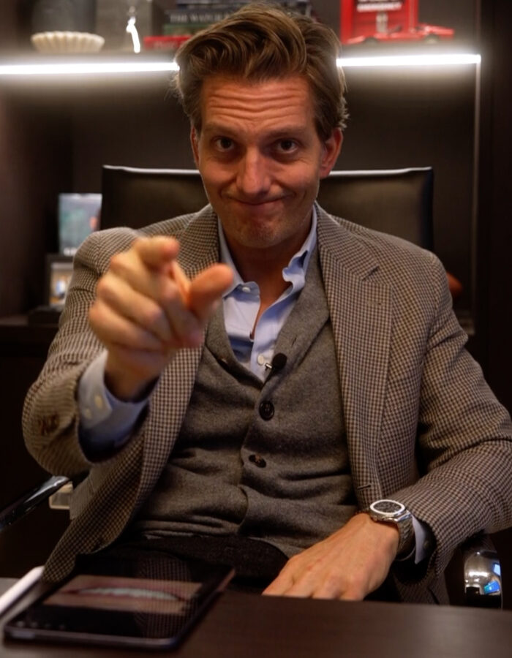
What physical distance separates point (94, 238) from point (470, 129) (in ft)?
5.15

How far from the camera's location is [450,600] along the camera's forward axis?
2.00m

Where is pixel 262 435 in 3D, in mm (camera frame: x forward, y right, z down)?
(1480, 10, 164)

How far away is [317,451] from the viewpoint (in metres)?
1.53

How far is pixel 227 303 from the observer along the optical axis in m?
1.61

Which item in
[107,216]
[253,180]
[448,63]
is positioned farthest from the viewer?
[448,63]

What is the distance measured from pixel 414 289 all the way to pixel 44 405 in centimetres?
72

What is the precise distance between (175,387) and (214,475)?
0.50ft

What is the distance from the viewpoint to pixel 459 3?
2.79 m

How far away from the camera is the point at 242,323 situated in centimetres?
159

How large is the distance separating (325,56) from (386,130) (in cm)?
131

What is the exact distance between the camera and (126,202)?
1.96 metres

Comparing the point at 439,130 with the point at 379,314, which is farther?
the point at 439,130

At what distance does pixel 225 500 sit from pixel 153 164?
5.73 feet

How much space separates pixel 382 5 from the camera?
2.50 m

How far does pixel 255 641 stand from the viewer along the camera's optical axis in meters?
0.78

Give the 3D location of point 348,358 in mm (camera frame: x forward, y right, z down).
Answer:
(1543, 148, 47)

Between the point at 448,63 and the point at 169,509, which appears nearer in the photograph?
the point at 169,509

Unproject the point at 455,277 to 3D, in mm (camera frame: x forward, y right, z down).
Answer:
(2871, 594, -154)

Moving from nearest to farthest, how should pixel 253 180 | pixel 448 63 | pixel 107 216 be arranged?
pixel 253 180
pixel 107 216
pixel 448 63

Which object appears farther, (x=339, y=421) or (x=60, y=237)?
(x=60, y=237)

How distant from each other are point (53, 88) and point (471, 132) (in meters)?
1.25

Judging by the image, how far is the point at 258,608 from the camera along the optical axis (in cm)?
85
